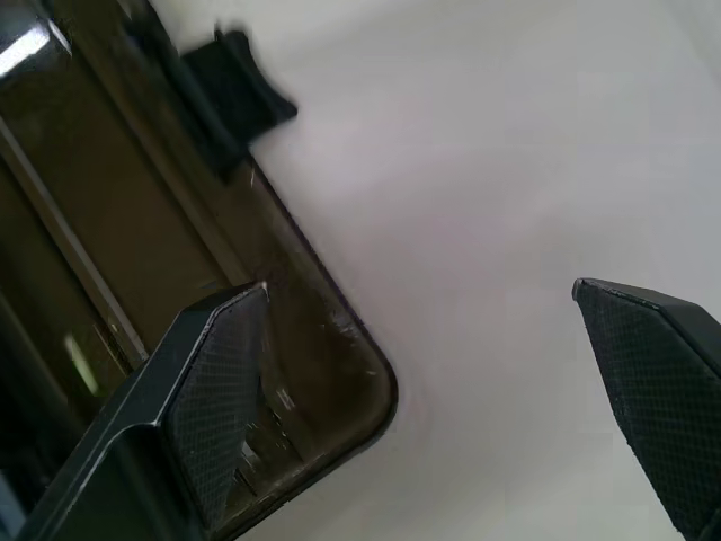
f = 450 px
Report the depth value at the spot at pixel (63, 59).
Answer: roughly 13.9 centimetres
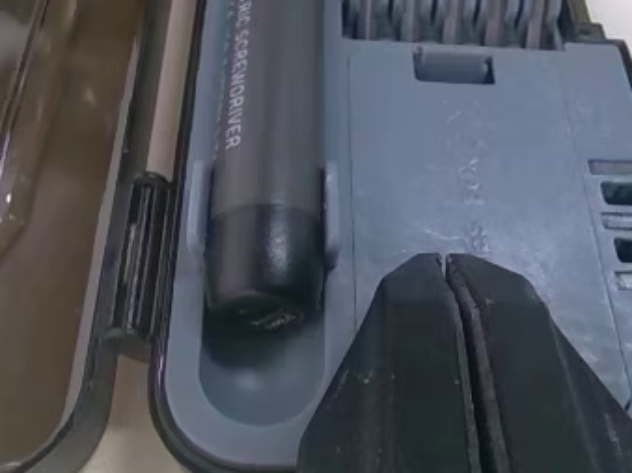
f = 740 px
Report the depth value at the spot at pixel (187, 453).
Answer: roughly 9.4 centimetres
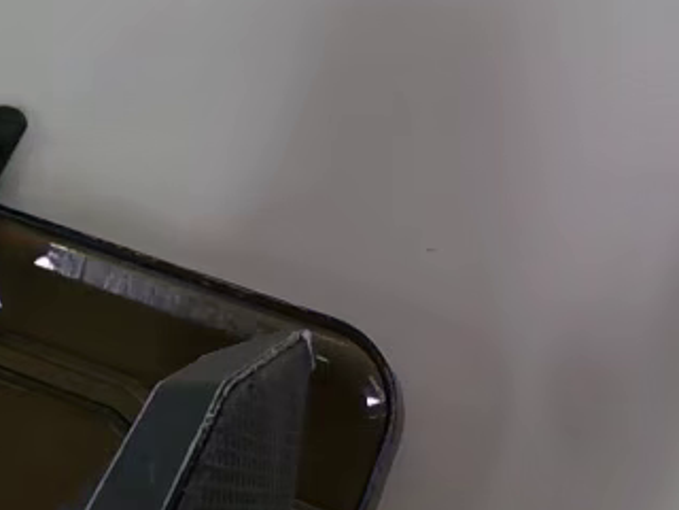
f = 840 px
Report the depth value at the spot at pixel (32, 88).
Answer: roughly 17.2 centimetres
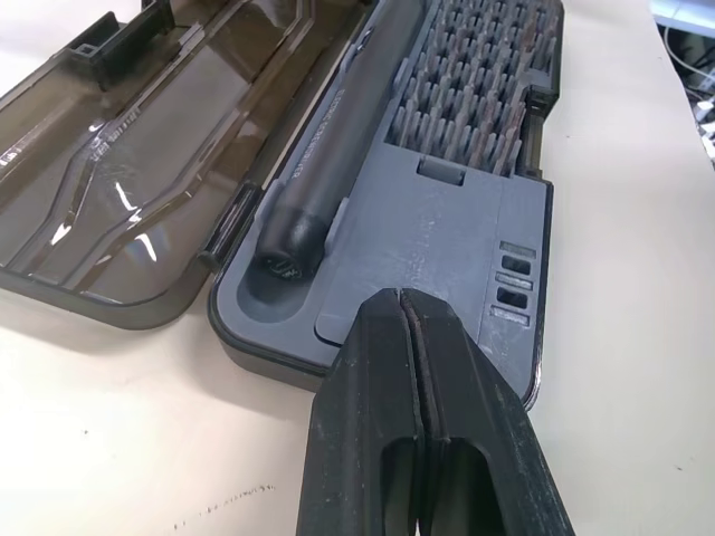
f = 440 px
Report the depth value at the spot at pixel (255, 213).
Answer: roughly 11.7 centimetres
